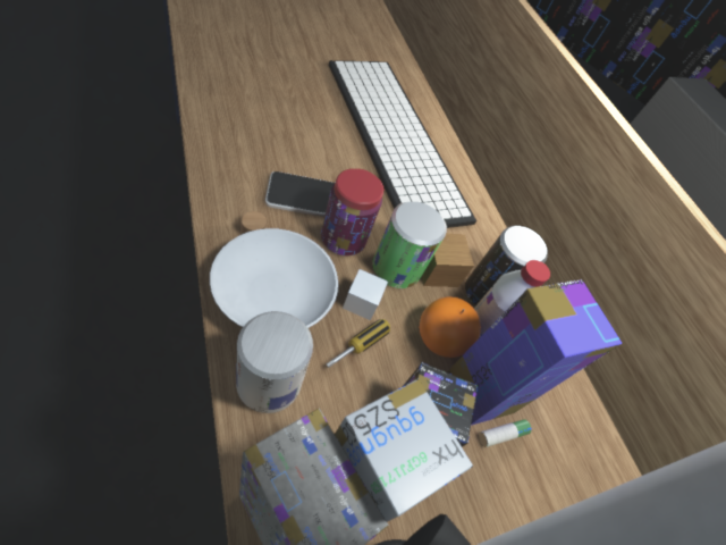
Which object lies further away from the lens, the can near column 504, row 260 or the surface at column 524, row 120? surface at column 524, row 120
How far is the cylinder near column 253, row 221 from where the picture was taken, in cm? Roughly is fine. 64
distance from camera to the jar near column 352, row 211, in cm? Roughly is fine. 60
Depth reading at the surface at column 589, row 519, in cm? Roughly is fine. 20
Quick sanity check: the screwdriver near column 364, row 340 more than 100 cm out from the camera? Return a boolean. false
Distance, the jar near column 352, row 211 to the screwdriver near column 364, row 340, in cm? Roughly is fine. 16
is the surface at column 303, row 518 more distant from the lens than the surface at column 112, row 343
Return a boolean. false
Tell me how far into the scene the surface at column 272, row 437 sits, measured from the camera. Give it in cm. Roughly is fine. 34
